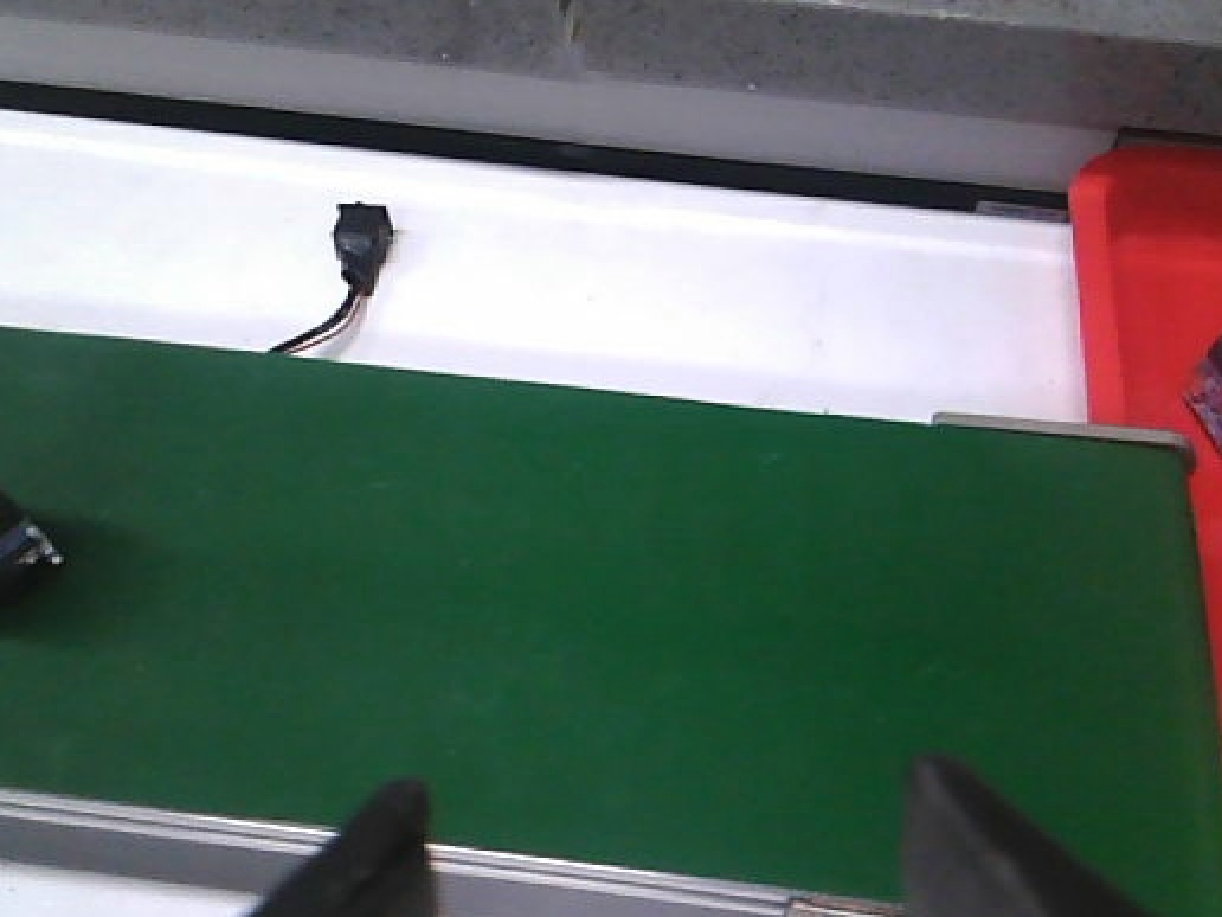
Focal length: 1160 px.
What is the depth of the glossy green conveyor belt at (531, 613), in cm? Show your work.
True span ≈ 31.5 cm
Opposite edges: (70, 556), (1214, 699)
Span in pixels = √((1214 − 70)² + (699 − 556)²) = 1153 px
Distance = focal length × true span ÷ span in pixels = 1160 × 31.5 ÷ 1153 = 31.7 cm
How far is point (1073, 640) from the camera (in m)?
0.32
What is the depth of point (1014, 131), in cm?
46.9
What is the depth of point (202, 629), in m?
0.32
